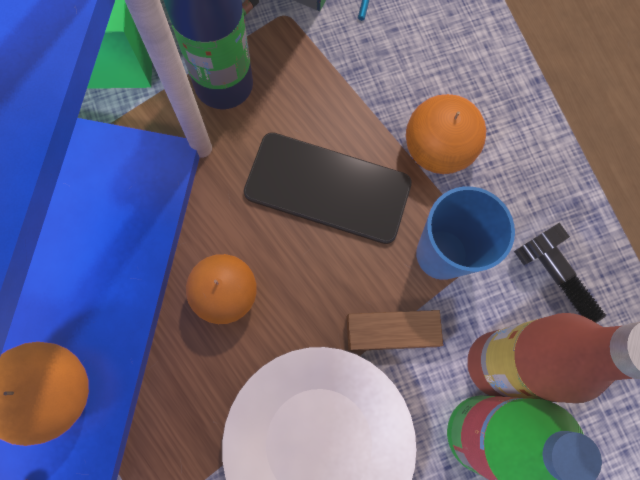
the block at pixel (394, 330) depth - 19.6 inches
lens-to-phone at pixel (328, 188) distance - 21.3 inches
camera-to-point (57, 84) distance - 10.7 inches
the bottle at pixel (555, 359) depth - 14.0 inches
the bottle at pixel (555, 359) → point (327, 164) length - 11.0 inches
Euclidean distance the block at pixel (394, 330) to the phone at pixel (328, 188) - 5.8 inches
depth excess of point (614, 69) over point (327, 164) - 33.4 inches
point (85, 416) to the cup at pixel (465, 234) straight line - 14.5 inches
